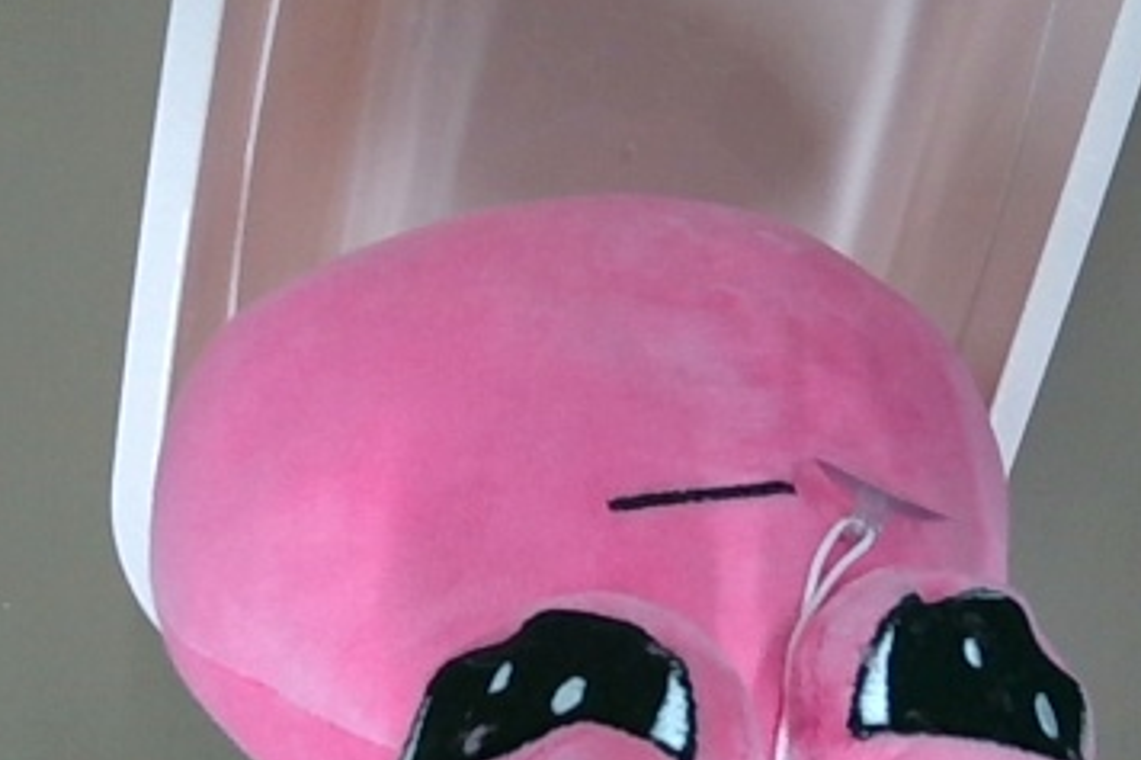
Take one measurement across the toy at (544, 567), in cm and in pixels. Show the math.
True size ≈ 15.6 cm
Edge pixels: (155, 567), (1004, 567)
Size in pixels = 1004 − 155 = 849 px
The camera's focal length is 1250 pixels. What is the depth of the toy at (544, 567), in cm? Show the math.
Distance = focal length × true size / size in pixels = 1250 × 15.6 / 849 = 23.0 cm
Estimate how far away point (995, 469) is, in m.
0.231
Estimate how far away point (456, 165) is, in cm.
44.6
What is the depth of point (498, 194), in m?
0.452
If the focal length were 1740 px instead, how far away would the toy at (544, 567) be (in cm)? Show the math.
Distance = focal length × true size / size in pixels = 1740 × 15.6 / 849 = 32.0 cm
